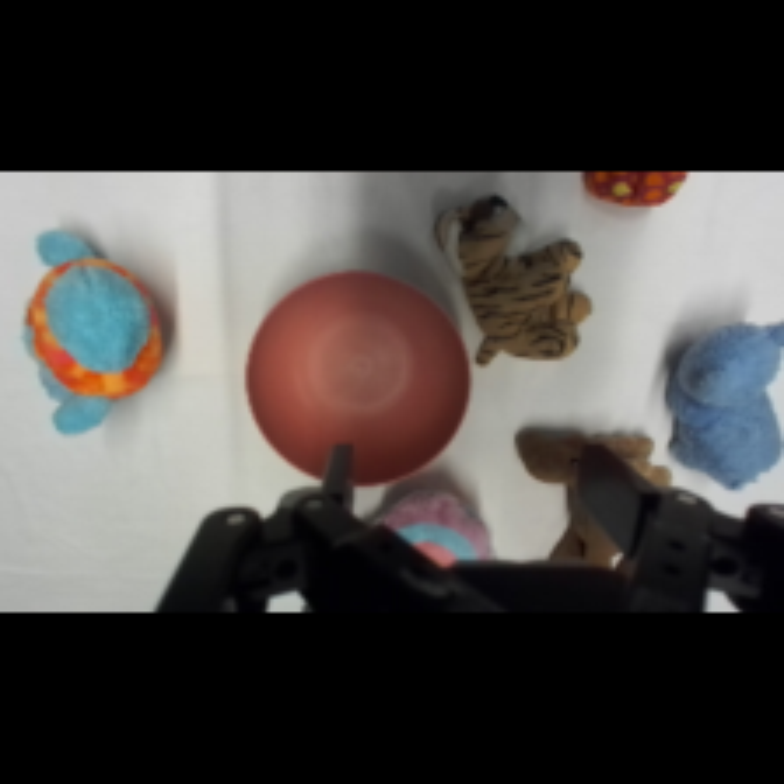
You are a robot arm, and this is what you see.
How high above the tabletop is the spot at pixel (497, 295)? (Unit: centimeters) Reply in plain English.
It's 5.2 centimeters up.
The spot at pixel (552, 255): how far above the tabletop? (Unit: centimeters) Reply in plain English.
It's 3.9 centimeters up.
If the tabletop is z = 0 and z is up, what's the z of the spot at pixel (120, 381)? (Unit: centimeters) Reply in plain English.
Its height is 6.9 centimeters.
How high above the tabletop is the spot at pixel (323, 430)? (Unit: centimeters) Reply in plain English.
It's 2.0 centimeters up.
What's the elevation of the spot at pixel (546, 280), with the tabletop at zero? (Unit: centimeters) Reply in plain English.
Its height is 7.4 centimeters.
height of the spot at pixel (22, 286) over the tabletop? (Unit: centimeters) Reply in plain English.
It's 0.0 centimeters up.
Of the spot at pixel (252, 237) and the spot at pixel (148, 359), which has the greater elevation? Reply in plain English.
It's the spot at pixel (148, 359).
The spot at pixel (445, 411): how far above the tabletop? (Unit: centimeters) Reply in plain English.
Its height is 4.1 centimeters.
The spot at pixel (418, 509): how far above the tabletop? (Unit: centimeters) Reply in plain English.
It's 5.7 centimeters up.
